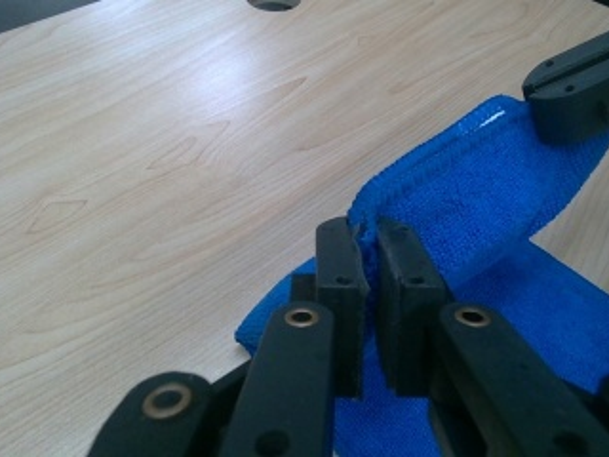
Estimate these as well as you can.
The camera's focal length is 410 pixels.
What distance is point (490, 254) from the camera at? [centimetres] 12.3
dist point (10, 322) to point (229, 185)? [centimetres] 12.4
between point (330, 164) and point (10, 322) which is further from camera point (330, 164)
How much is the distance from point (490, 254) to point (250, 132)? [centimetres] 18.6
